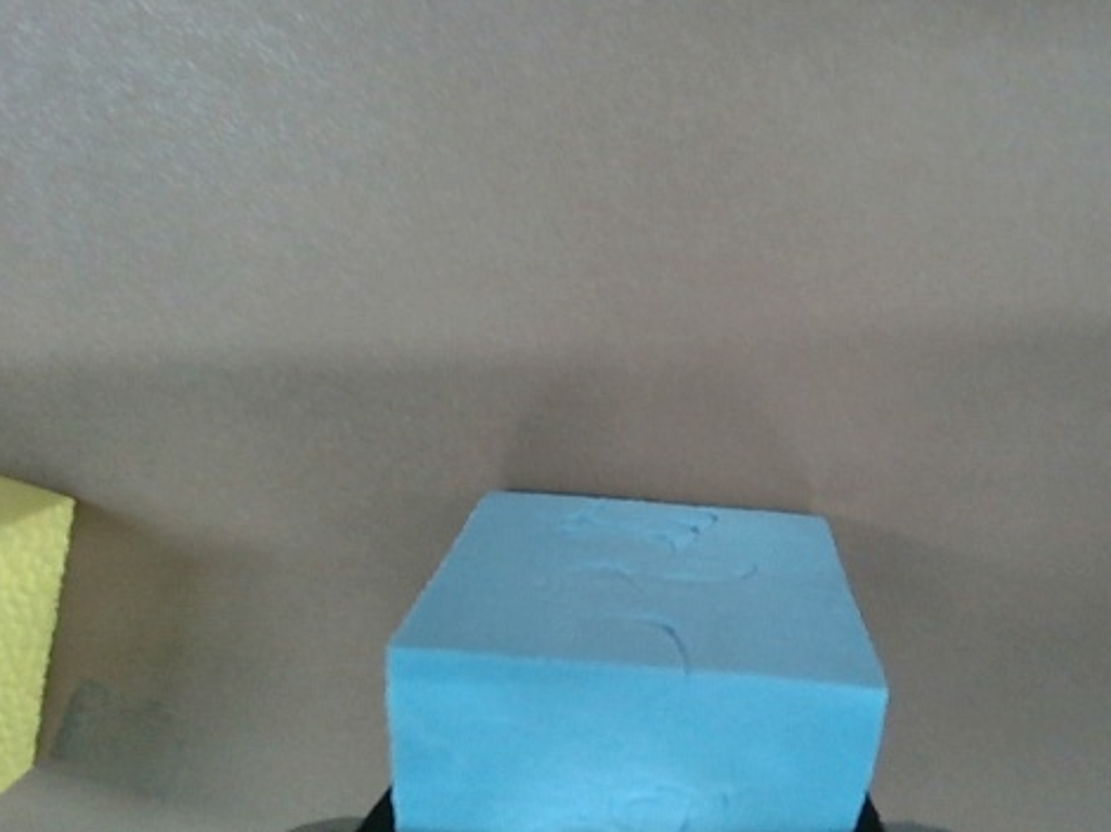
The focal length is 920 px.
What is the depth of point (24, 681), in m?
0.170
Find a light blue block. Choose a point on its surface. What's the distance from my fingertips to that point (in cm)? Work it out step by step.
Where the fingertips would meet: pixel (635, 805), depth: about 16.4 cm
Light blue block: pixel (634, 691), depth: about 11.2 cm
Forward = object depth - fingertip depth = 11.2 - 16.4 = -5.2 cm
Right of the fingertips: about 0.3 cm
Down from the fingertips: about -3.4 cm
Distance = sqrt(forward^2 + right^2 + down^2) = sqrt((-5.2)^2 + 0.3^2 + (-3.4)^2) = 6.2 cm
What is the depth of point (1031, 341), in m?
0.157
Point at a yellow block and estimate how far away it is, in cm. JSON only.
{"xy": [1, 533], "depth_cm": 15.1}
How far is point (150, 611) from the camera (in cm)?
17.2
